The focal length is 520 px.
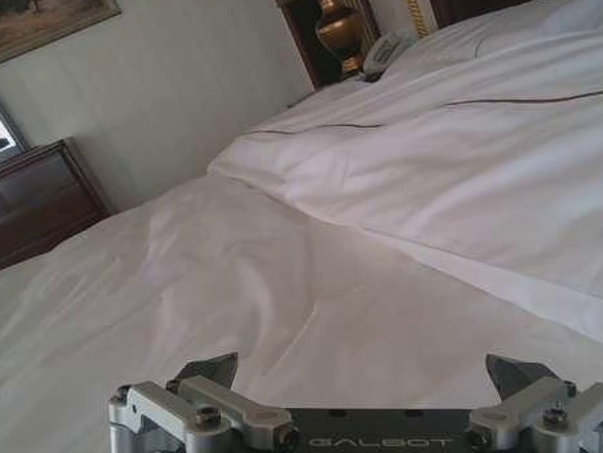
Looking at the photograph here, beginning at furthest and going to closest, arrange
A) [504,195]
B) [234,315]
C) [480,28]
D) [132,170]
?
[132,170] → [480,28] → [234,315] → [504,195]

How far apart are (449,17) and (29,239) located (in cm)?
230.3

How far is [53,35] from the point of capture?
9.991ft

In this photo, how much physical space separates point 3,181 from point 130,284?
2258 millimetres

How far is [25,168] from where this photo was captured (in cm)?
272.7

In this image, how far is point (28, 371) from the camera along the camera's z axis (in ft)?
2.183

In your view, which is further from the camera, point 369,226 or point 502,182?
point 369,226

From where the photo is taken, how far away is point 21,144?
306.9 centimetres

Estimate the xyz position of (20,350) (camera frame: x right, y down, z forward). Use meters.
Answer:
(-0.399, 0.177, 0.761)

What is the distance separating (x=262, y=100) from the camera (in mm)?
3463

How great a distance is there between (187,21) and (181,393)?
3.416 meters

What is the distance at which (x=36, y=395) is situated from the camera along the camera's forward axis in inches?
23.48

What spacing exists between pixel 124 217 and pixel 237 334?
3.157 feet

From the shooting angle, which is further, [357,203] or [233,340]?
[357,203]

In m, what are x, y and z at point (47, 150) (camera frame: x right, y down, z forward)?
(-1.284, -0.382, 2.739)

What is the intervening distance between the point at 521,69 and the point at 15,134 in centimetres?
309.7

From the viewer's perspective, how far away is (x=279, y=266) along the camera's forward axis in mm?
666

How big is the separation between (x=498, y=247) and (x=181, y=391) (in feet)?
1.008

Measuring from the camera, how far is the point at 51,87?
10.152 feet

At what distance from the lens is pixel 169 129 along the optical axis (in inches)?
131.08

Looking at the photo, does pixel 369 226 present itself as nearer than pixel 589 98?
No

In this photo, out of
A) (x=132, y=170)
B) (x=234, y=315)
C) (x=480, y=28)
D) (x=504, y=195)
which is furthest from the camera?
(x=132, y=170)

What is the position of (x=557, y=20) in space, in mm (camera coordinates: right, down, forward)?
(581, -468, 1151)
